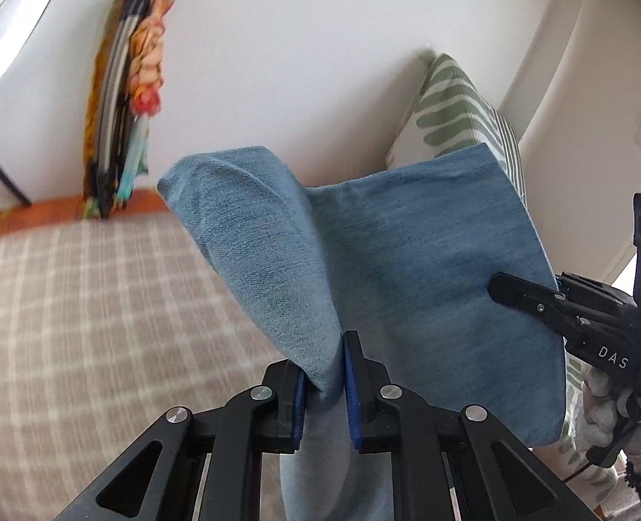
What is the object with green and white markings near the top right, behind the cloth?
A patterned pillow or cushion
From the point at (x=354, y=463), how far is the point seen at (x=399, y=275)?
0.113m
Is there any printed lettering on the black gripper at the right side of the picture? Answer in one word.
Yes
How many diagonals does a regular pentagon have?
A regular pentagon has five diagonals.
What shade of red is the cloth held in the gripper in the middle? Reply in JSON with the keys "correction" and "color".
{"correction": "The cloth is not red", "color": "blue"}
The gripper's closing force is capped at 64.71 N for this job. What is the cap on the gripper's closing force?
The closing force is capped at 64.71 N.
